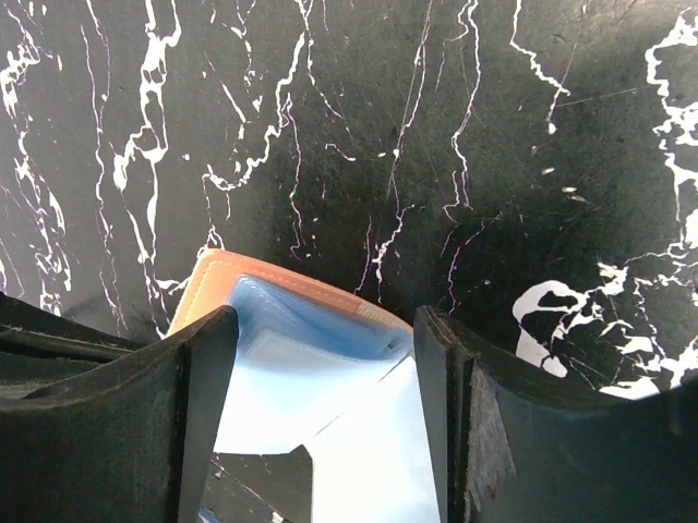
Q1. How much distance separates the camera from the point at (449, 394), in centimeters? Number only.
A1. 10.4

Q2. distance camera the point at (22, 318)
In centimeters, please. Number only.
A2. 14.9

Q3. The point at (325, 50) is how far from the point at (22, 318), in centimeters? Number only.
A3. 14.0

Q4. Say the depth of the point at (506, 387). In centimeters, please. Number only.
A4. 7.6

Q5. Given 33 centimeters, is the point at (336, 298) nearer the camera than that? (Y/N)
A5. Y

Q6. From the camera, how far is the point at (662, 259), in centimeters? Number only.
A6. 11.4

